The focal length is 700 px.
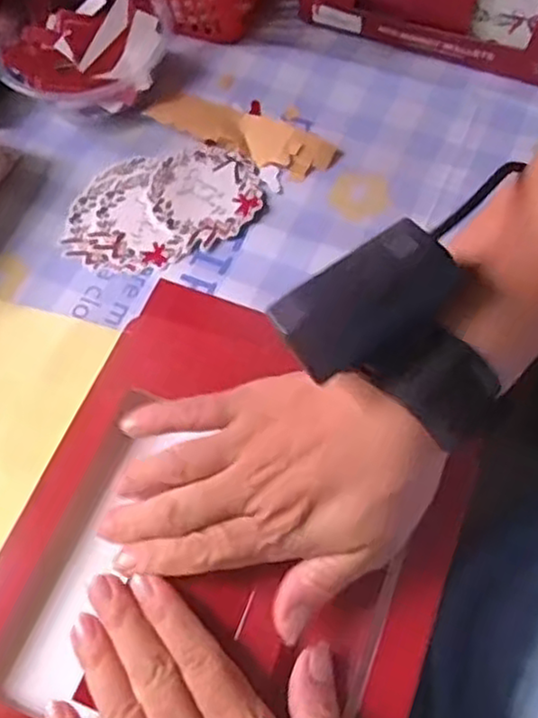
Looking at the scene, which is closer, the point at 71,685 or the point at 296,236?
the point at 71,685

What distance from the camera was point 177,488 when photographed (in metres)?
0.311

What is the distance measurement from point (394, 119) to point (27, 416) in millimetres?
290

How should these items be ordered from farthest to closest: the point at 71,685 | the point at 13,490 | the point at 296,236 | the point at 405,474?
1. the point at 296,236
2. the point at 13,490
3. the point at 71,685
4. the point at 405,474

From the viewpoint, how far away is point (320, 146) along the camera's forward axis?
437mm

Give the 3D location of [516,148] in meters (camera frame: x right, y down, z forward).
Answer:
(0.157, -0.134, 0.439)

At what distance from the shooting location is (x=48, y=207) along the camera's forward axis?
0.430m

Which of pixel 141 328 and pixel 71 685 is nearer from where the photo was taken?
pixel 71 685

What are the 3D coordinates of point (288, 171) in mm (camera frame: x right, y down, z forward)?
(12, -116, 431)

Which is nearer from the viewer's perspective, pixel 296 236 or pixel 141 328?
pixel 141 328

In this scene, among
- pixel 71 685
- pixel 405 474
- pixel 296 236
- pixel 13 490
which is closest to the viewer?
pixel 405 474

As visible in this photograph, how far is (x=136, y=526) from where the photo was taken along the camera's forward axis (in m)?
0.317

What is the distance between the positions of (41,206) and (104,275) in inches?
2.66

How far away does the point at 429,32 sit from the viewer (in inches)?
17.91

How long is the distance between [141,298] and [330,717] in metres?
0.233

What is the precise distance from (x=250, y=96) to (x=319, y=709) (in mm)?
367

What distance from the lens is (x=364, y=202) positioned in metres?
0.417

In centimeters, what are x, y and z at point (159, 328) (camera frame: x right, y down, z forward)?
(-5.9, -1.6, 37.3)

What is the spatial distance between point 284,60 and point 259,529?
0.326 metres

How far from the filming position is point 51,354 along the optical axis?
392mm

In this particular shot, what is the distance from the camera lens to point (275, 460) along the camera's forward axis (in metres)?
0.297

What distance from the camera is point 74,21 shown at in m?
0.448

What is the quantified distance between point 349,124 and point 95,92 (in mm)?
165
